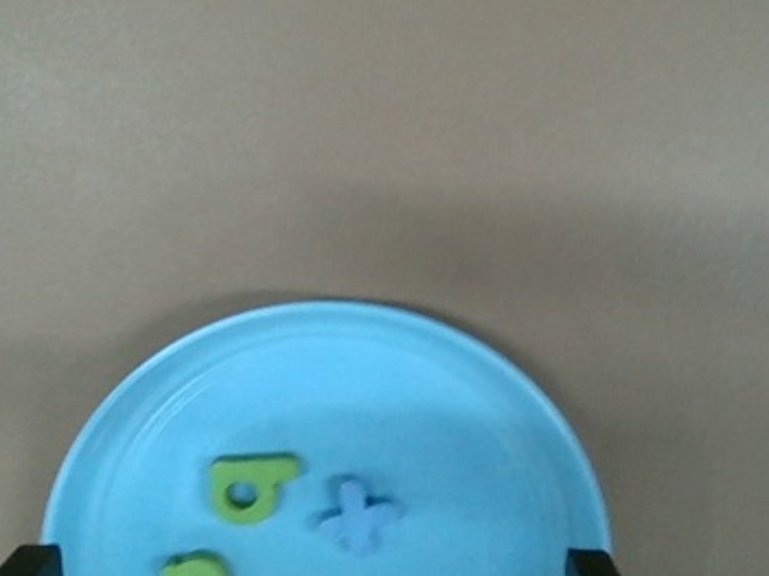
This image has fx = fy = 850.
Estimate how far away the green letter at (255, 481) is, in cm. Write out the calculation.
Physical size ≈ 2.4 cm
Endpoints: (255, 456), (255, 522)
Size in pixels = 522 - 456 = 66 px
Depth = focal length · physical size / size in pixels = 850 · 2.4 / 66 = 30.9 cm
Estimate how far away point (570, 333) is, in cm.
31.6
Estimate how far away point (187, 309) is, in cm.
31.0
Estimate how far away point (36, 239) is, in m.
0.31
